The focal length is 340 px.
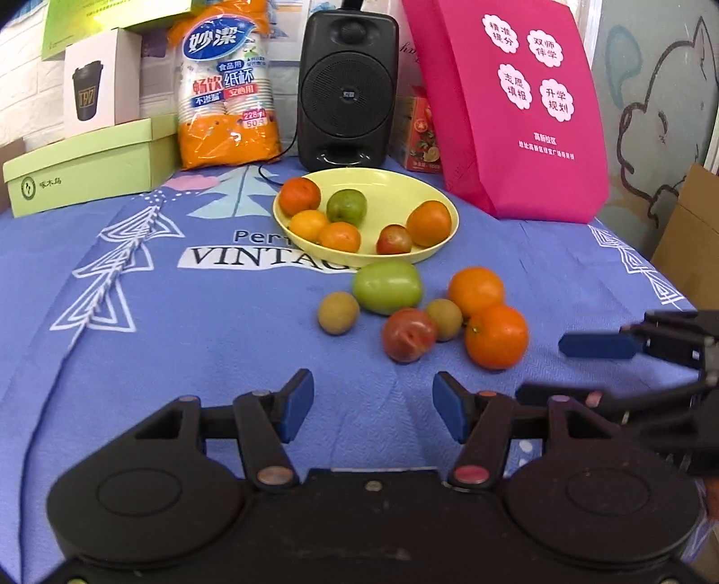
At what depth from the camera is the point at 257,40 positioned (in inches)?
14.75

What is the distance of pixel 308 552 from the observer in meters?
0.041

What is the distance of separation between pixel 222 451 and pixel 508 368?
17.8 centimetres

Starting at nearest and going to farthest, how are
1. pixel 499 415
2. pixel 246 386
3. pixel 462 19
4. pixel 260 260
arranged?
pixel 499 415 < pixel 246 386 < pixel 260 260 < pixel 462 19

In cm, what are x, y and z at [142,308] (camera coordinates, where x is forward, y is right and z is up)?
(20.7, -16.8, -0.8)

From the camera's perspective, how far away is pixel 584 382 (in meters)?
0.207

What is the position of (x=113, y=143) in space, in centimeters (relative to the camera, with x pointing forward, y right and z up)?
(29.9, -32.6, 19.6)

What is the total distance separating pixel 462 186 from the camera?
40.3 cm

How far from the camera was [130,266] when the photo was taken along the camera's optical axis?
24.0 centimetres

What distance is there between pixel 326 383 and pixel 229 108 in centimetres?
42.0

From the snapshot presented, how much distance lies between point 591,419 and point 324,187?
15.12 inches

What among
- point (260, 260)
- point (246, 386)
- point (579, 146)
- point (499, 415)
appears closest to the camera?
point (499, 415)

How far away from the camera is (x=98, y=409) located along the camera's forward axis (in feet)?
0.455

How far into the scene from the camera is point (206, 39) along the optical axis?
32.6 centimetres

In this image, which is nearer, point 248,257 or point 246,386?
point 246,386

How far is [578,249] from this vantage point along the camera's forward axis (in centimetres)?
38.4

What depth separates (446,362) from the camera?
214 millimetres

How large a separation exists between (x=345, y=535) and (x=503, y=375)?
0.620ft

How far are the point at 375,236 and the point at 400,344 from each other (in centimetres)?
15.5

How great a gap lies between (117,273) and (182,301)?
8.0 cm

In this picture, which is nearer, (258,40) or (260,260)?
(260,260)

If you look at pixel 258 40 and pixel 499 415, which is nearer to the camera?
pixel 499 415

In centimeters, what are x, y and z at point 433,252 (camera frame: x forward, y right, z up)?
(30.0, 5.7, 4.1)
